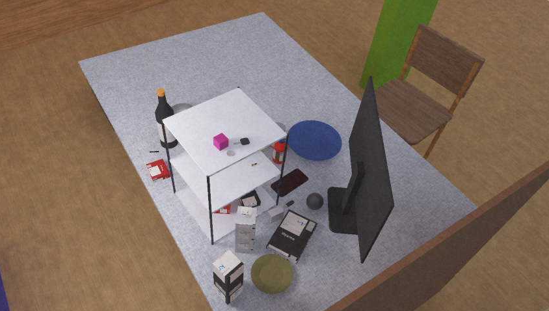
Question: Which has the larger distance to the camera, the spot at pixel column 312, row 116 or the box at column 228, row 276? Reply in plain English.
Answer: The farther one is the spot at pixel column 312, row 116.

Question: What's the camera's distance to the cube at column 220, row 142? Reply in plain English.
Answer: The camera is 1.25 meters from the cube at column 220, row 142.

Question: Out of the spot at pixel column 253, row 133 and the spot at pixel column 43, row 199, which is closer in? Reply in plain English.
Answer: The spot at pixel column 253, row 133 sits closer.

